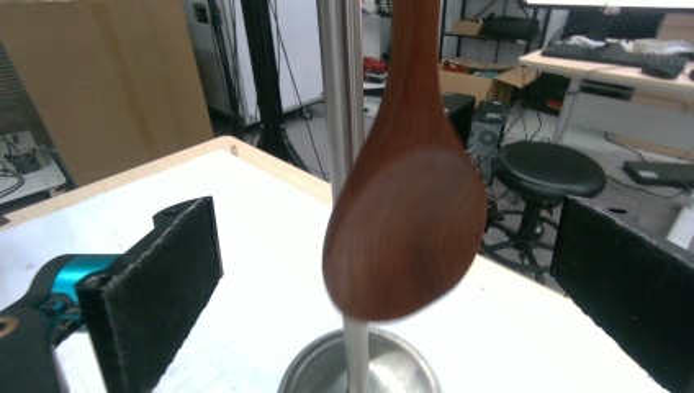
Need depth of the point at (274, 365) from the camera. [mm] Tell me briefly.
=> About 345 mm from the camera.
Estimate depth: the bowl seen at (400, 367). [mm] Tell me briefly.
=> Roughly 333 mm.
I need the actual distance from the bowl seen at (400, 367) to the point at (274, 365), not the on-screen one. [mm] Tell me briefly.
=> About 121 mm apart.
Depth to the point at (149, 61), please. [mm] Tell me briefly.
=> The depth is 1781 mm.
Please tell me the depth of the point at (313, 103) as seen from the camera. [mm] Tell me briefly.
=> I'd estimate 2841 mm.
Of the point at (25, 241) and the point at (390, 346), which has the smaller depth? Tell me briefly.
=> the point at (390, 346)
The point at (313, 103) and the point at (390, 346): distance? [mm] Tell me briefly.
=> approx 2658 mm
The point at (608, 149) — depth? [mm] Tell me briefly.
=> It's roughly 2139 mm from the lens.
